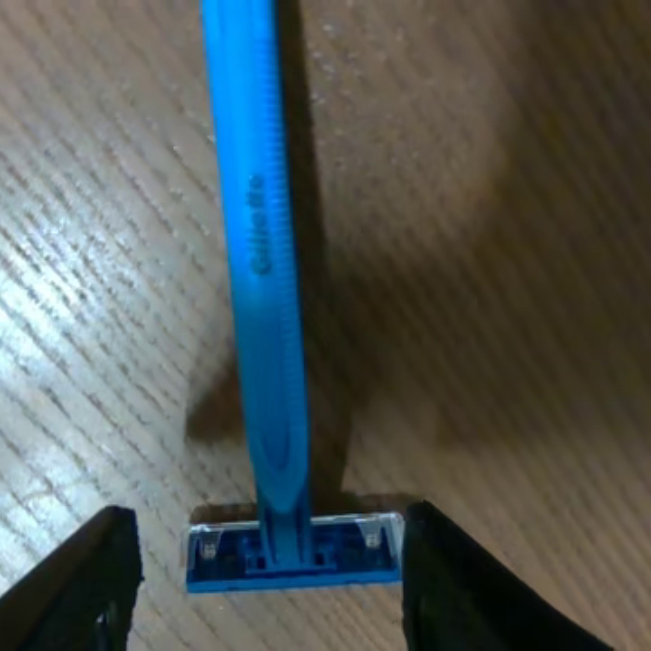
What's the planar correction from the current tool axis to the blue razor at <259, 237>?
right 2 mm, up 45 mm
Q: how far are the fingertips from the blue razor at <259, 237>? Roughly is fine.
48 mm
